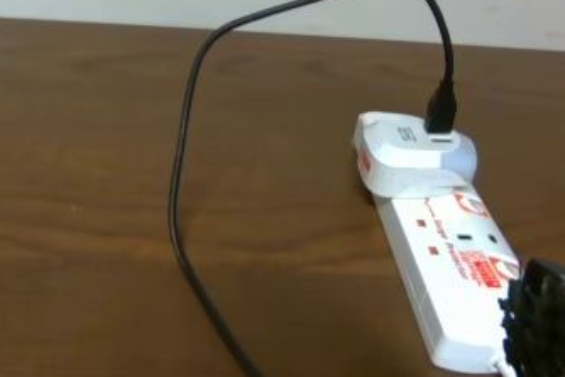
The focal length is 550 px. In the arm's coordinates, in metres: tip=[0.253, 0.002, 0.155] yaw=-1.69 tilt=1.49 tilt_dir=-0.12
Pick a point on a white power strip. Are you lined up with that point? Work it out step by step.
White power strip: pixel (457, 261)
Spot straight below the gripper: below the image
Error right in the image ≈ 0.129 m
Error up in the image ≈ 0.157 m
Image right, in the arm's axes = (cos(yaw), sin(yaw)) = (cos(-1.69), sin(-1.69)) = (-0.119, -0.993)
Image up, in the arm's axes = (-sin(yaw), cos(yaw)) = (0.993, -0.119)
Move = error right × image right + error up × image up = 0.129 × (-0.119, -0.993) + 0.157 × (0.993, -0.119) = (0.141, -0.147) m
New position = tip + move = (0.253, 0.002) + (0.141, -0.147) = (0.394, -0.145) m
Length of the move = √(0.141² + (-0.147)²) = 0.204 m
Lined up (within 0.02 m)? 0.204 ≥ 0.02, so no
